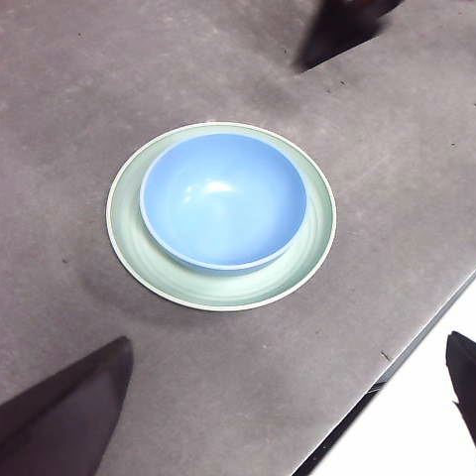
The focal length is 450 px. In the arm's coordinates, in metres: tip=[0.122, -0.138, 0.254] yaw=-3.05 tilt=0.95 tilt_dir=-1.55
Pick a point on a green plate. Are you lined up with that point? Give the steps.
Green plate: at (185, 287)
Spot straight below the gripper: (261, 466)
Error right in the picture ≈ -0.068 m
Error up in the picture ≈ 0.127 m
Picture right, in the arm's axes = (cos(yaw), sin(yaw)) = (cos(-3.05), sin(-3.05)) = (-0.996, -0.091)
Picture up, in the arm's axes = (-sin(yaw), cos(yaw)) = (0.091, -0.996)
Move = error right × picture right + error up × picture up = -0.068 × (-0.996, -0.091) + 0.127 × (0.091, -0.996) = (0.079, -0.120) m
Goal = tip + move = (0.122, -0.138) + (0.079, -0.120) = (0.201, -0.258) m
Distance to move = √(0.079² + (-0.120)²) = 0.144 m
Lined up (within 0.02 m)? 0.144 ≥ 0.02, so no
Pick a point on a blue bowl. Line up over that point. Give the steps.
Blue bowl: at (222, 195)
Spot straight below the gripper: (261, 466)
Error right in the picture ≈ -0.046 m
Error up in the picture ≈ 0.226 m
Picture right, in the arm's axes = (cos(yaw), sin(yaw)) = (cos(-3.05), sin(-3.05)) = (-0.996, -0.091)
Picture up, in the arm's axes = (-sin(yaw), cos(yaw)) = (0.091, -0.996)
Move = error right × picture right + error up × picture up = -0.046 × (-0.996, -0.091) + 0.226 × (0.091, -0.996) = (0.066, -0.221) m
Goal = tip + move = (0.122, -0.138) + (0.066, -0.221) = (0.188, -0.359) m
Distance to move = √(0.066² + (-0.221)²) = 0.231 m
Already lined up (within 0.02 m)? 0.231 ≥ 0.02, so no
